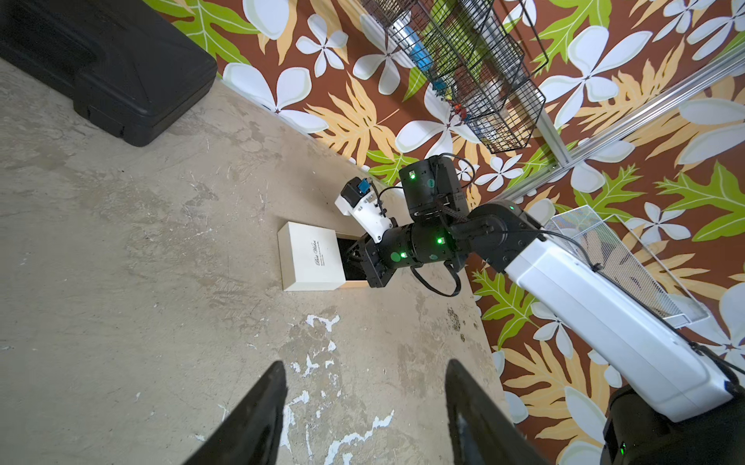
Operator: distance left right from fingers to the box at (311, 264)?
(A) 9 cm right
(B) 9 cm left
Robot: (B)
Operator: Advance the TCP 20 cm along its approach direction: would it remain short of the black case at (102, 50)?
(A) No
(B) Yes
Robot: (B)
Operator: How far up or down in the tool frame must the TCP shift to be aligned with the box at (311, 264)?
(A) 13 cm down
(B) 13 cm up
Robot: (A)
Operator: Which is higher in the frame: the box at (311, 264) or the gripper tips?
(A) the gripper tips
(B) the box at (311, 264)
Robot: (B)
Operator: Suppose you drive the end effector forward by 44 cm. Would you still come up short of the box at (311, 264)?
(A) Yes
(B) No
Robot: (B)
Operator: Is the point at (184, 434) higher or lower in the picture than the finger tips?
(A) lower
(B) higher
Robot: (A)
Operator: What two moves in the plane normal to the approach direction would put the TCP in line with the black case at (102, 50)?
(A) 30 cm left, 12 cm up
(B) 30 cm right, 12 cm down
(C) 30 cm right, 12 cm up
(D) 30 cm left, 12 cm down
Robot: (A)
